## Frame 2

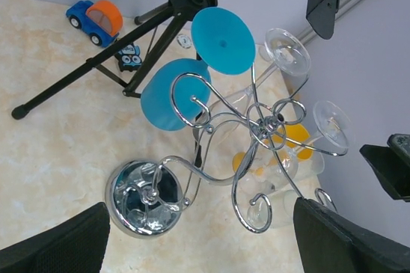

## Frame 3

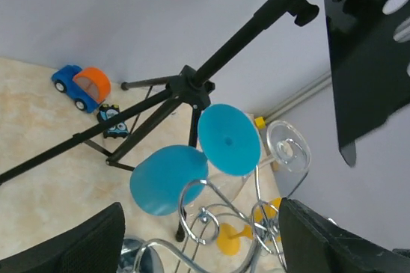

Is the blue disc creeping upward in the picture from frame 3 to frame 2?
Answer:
yes
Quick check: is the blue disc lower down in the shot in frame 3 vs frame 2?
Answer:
yes
